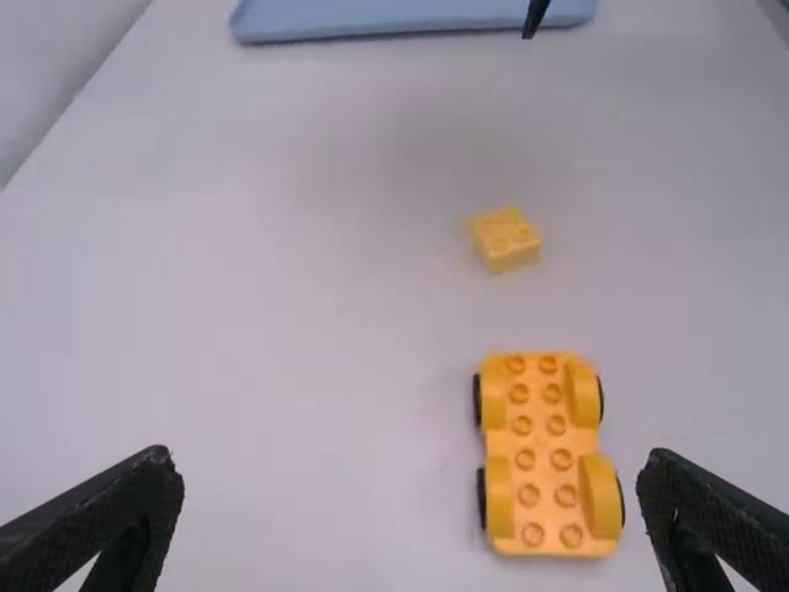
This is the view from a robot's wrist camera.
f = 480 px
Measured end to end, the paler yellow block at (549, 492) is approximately 0.09m.
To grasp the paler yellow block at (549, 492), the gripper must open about 0.05m.
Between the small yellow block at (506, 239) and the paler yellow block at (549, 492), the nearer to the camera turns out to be the paler yellow block.
